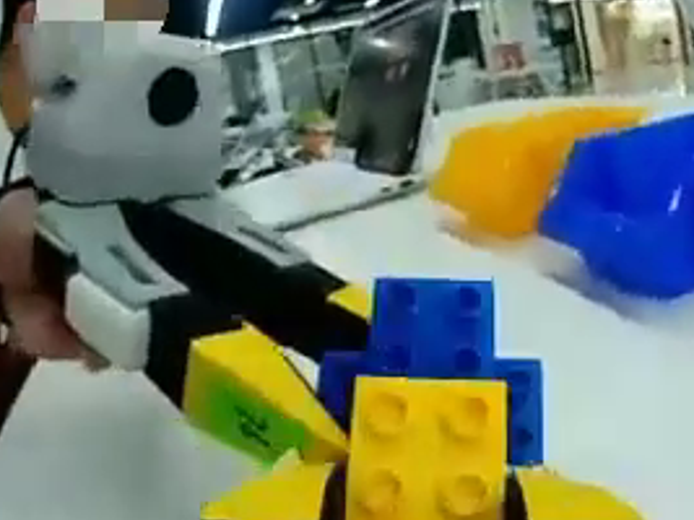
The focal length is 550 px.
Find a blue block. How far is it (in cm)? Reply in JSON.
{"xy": [435, 326], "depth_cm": 13.6}
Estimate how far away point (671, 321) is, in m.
0.26
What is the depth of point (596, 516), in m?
0.08
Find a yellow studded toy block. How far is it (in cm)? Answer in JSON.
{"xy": [427, 438], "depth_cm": 10.3}
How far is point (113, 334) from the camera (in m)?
0.14
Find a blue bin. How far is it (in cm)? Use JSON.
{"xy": [677, 217], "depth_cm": 26.3}
